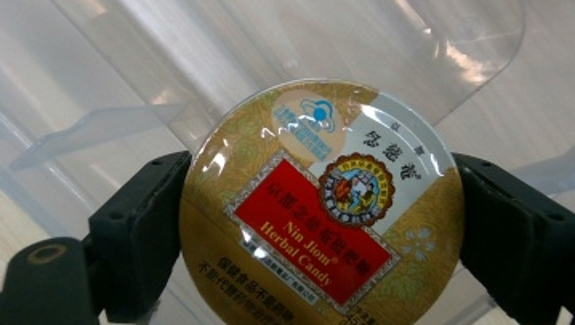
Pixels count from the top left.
Seen from the camera, the surface at [289, 71] lies at a depth of 17.3 cm.
In the real scene, the surface at [231, 40] and the surface at [191, 47] are separated by 2.0 cm, point to point.
The nearer to the camera, of the surface at [249, 250] and the surface at [191, 47], is the surface at [249, 250].
From where the picture was taken, the surface at [231, 40] is about 16.9 cm away.
